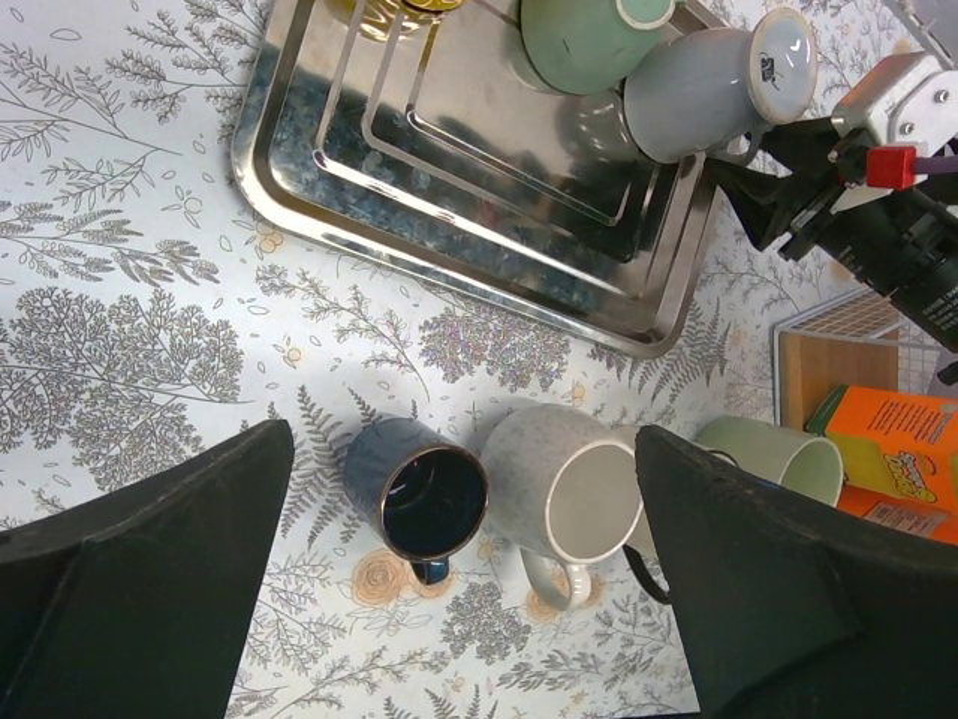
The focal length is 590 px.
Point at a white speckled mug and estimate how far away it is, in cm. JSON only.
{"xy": [554, 475], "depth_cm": 33.2}
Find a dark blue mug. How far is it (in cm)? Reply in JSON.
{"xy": [416, 486], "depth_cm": 36.5}
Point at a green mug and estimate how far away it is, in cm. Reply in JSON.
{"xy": [584, 44], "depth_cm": 35.2}
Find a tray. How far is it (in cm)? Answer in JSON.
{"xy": [404, 141], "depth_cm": 34.8}
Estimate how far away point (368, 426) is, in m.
0.358
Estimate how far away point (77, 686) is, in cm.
7.1
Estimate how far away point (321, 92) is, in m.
0.321
